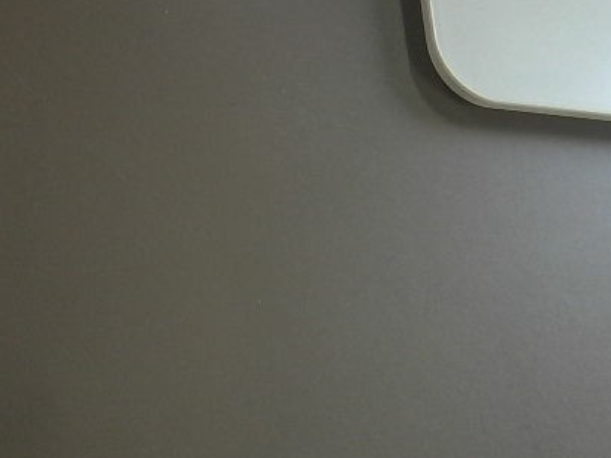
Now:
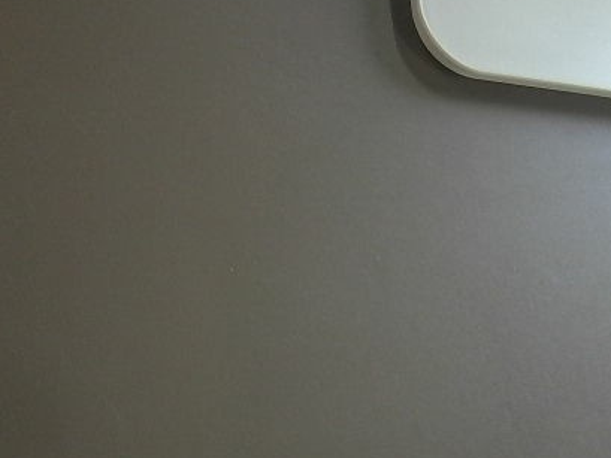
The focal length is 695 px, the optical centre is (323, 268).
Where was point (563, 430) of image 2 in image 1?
[583, 452]
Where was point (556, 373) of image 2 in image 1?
[574, 396]
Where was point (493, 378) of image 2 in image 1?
[513, 403]
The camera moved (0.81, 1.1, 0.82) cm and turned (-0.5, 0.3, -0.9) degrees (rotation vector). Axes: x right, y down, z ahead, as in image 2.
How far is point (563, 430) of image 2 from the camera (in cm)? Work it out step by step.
Match in image 1: (583, 452)
Lens distortion: small
With the camera's turn undone = (583, 452) rotated by (0.5, -0.3, 0.9) degrees = (575, 449)
Shift in y = 449 - 430 = 19 px
Pixels from centre = 449 - 268 = 181 px
Depth = (focal length × move down - pixels from centre × move ahead) / shift = (695 × 1.1 - 181 × 0.82) / 19 = (764.5 - 148.42) / 19 = 616.08 / 19 = 32.4 cm
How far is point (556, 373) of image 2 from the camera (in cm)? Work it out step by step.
Match in image 1: (574, 396)
Lens distortion: small
With the camera's turn undone = (574, 396) rotated by (0.5, -0.3, 0.9) degrees = (568, 393)
Shift in y = 393 - 373 = 20 px
Pixels from centre = 393 - 268 = 125 px
Depth = (focal length × move down - pixels from centre × move ahead) / shift = (695 × 1.1 - 125 × 0.82) / 20 = (764.5 - 102.5) / 20 = 662 / 20 = 33.1 cm
